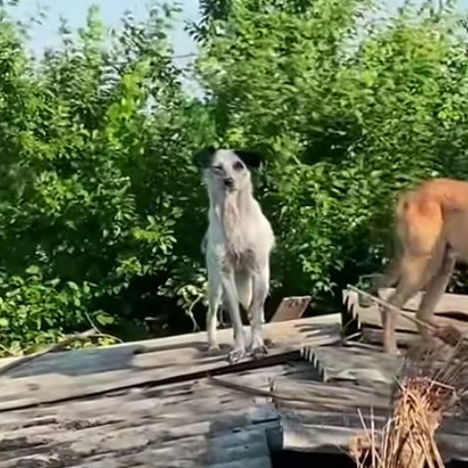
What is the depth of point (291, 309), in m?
14.328
